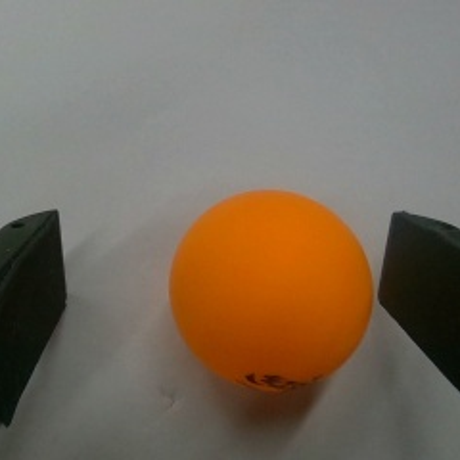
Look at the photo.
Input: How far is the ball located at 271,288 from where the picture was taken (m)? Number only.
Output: 0.071
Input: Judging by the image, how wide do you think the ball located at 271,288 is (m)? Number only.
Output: 0.037
